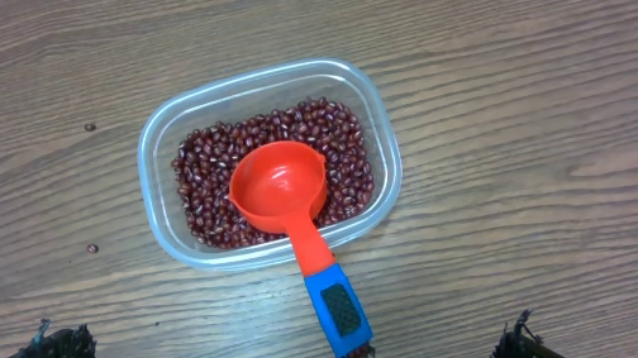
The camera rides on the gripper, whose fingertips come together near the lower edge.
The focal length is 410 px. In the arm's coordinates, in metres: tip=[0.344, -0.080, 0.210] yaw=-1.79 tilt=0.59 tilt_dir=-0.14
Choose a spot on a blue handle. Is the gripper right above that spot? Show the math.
Blue handle: at (343, 319)
Going straight down, the gripper lands at: (309, 305)
Offset right in the image ~ 0.017 m
Offset up in the image ~ -0.006 m
Image right, in the arm's axes = (cos(yaw), sin(yaw)) = (cos(-1.79), sin(-1.79)) = (-0.217, -0.976)
Image up, in the arm's axes = (-sin(yaw), cos(yaw)) = (0.976, -0.217)
Move = offset right * image right + offset up * image up = 0.017 * (-0.217, -0.976) + (-0.006) * (0.976, -0.217) = (-0.010, -0.015) m
New position = tip + move = (0.344, -0.080) + (-0.010, -0.015) = (0.334, -0.095) m
Distance to move = sqrt((-0.010)**2 + (-0.015)**2) = 0.018 m
Lined up (within 0.02 m)? 0.018 < 0.02, so yes
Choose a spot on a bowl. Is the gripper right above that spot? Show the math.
Bowl: at (267, 89)
Going straight down, the gripper lands at: (309, 305)
Offset right in the image ~ -0.029 m
Offset up in the image ~ 0.135 m
Image right, in the arm's axes = (cos(yaw), sin(yaw)) = (cos(-1.79), sin(-1.79)) = (-0.217, -0.976)
Image up, in the arm's axes = (-sin(yaw), cos(yaw)) = (0.976, -0.217)
Move = offset right * image right + offset up * image up = -0.029 * (-0.217, -0.976) + 0.135 * (0.976, -0.217) = (0.138, -0.001) m
New position = tip + move = (0.344, -0.080) + (0.138, -0.001) = (0.482, -0.081) m
Distance to move = sqrt(0.138**2 + (-0.001)**2) = 0.138 m
Lined up (within 0.02 m)? 0.138 >= 0.02, so no
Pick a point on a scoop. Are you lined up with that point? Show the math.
Scoop: at (279, 173)
Going straight down, the gripper lands at: (309, 305)
Offset right in the image ~ -0.024 m
Offset up in the image ~ 0.085 m
Image right, in the arm's axes = (cos(yaw), sin(yaw)) = (cos(-1.79), sin(-1.79)) = (-0.217, -0.976)
Image up, in the arm's axes = (-sin(yaw), cos(yaw)) = (0.976, -0.217)
Move = offset right * image right + offset up * image up = -0.024 * (-0.217, -0.976) + 0.085 * (0.976, -0.217) = (0.088, 0.005) m
New position = tip + move = (0.344, -0.080) + (0.088, 0.005) = (0.432, -0.075) m
Distance to move = sqrt(0.088**2 + 0.005**2) = 0.088 m
Lined up (within 0.02 m)? 0.088 >= 0.02, so no
